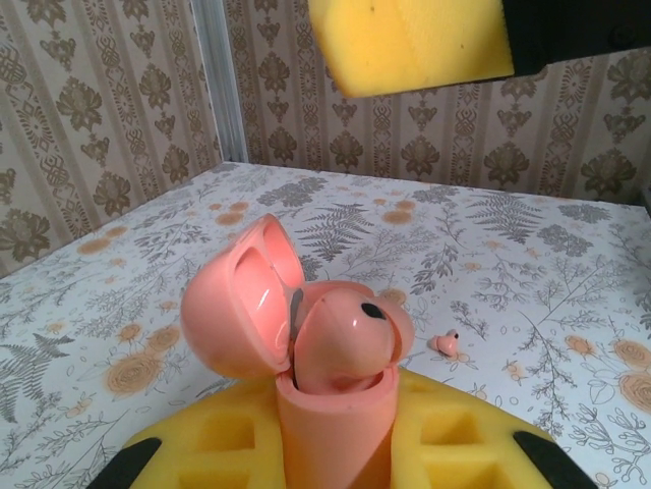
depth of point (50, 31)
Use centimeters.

Approximately 50.9 cm.

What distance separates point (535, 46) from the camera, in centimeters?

Approximately 11.0 cm.

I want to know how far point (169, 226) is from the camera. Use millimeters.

Approximately 563 mm.

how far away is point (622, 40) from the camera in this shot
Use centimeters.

Approximately 10.0 cm.

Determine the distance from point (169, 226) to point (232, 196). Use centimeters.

Approximately 12.2 cm.

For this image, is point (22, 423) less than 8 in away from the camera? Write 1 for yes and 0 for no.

0

